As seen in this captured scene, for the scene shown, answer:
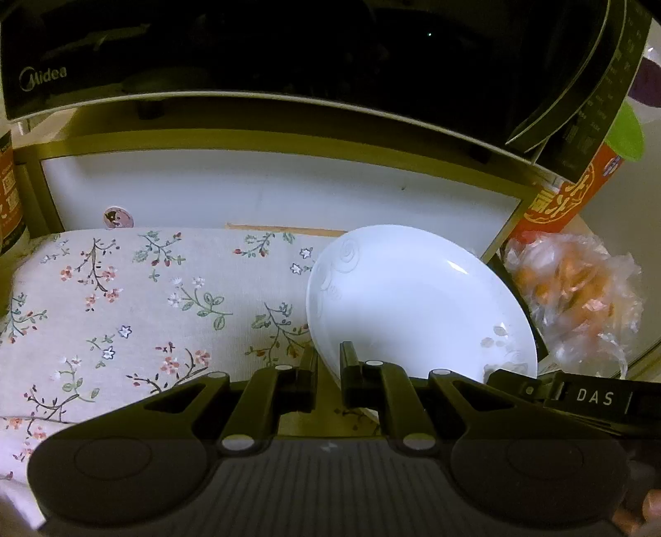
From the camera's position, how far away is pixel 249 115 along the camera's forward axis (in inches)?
7.87

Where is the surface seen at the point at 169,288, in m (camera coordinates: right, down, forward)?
(-0.106, 0.006, 0.187)

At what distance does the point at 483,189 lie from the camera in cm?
26.3

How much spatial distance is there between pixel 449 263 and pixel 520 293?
0.26 metres

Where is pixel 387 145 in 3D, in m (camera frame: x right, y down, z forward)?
(0.047, -0.106, 0.222)

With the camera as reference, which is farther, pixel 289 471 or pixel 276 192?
pixel 276 192

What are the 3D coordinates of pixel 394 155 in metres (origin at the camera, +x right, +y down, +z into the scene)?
(0.053, -0.098, 0.224)

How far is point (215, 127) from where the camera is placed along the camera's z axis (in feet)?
0.61

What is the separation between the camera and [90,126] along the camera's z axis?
165mm

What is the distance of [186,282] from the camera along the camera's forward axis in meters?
0.19

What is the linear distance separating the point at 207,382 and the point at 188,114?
0.20 meters

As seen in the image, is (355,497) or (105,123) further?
(105,123)

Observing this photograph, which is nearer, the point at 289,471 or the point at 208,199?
the point at 289,471

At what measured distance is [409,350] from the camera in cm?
20.2

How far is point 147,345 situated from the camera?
0.16 metres

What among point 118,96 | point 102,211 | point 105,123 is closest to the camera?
point 118,96

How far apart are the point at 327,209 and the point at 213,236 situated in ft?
0.32

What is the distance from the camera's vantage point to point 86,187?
0.621 ft

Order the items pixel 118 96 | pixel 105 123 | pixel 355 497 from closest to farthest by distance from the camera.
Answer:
1. pixel 355 497
2. pixel 118 96
3. pixel 105 123

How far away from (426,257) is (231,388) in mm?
192

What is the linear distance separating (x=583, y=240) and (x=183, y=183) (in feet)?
1.99

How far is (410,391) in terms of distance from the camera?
8.2 cm

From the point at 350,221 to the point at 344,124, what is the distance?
0.284 feet
